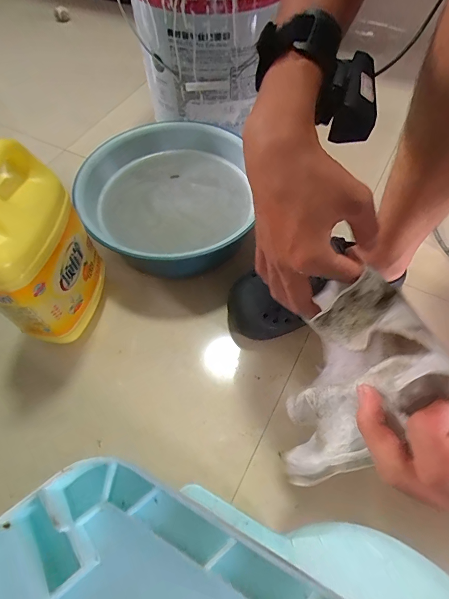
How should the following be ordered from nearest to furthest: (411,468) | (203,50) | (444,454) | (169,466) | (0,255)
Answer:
(444,454) < (411,468) < (0,255) < (169,466) < (203,50)

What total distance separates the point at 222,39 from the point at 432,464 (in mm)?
611

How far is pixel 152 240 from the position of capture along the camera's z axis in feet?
1.744

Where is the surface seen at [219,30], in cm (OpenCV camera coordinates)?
(-0.7, -40.5, 51.9)

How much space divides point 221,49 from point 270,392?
528mm

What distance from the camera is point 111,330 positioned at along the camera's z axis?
515 millimetres

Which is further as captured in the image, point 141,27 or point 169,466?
point 141,27

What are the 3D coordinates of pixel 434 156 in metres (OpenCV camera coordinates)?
(0.179, -0.122, 0.293)

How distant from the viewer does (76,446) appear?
430 millimetres

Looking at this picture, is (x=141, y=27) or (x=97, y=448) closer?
(x=97, y=448)

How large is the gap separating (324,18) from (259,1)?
0.362 meters

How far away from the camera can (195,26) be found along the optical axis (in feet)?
1.679

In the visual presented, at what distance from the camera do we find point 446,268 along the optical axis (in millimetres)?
558

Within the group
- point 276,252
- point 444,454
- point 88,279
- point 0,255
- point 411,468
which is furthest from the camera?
point 88,279

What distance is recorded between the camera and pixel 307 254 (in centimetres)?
25.0

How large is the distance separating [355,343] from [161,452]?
0.942 feet

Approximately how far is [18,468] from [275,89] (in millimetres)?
494

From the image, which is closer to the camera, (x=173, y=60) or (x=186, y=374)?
(x=186, y=374)

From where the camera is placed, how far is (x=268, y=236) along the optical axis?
275 millimetres

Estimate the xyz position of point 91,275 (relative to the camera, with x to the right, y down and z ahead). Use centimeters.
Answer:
(-18.3, -3.3, 47.5)

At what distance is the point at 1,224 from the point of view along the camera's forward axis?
339 millimetres

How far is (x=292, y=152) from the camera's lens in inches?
9.16

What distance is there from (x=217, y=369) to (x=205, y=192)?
0.292 meters
